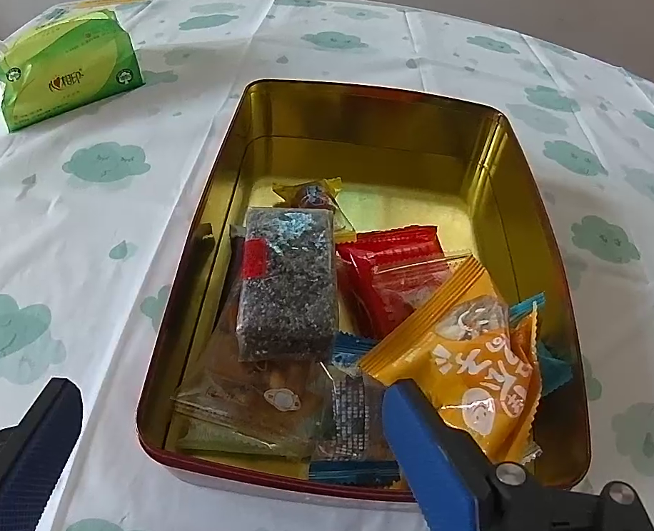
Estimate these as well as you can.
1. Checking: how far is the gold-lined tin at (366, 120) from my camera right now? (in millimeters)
287
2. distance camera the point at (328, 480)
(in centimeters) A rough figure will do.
16
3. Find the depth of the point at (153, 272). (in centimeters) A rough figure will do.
23
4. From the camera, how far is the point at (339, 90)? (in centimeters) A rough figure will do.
27
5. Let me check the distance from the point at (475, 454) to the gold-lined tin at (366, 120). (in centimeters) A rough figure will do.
24
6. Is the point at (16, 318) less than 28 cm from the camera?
Yes.
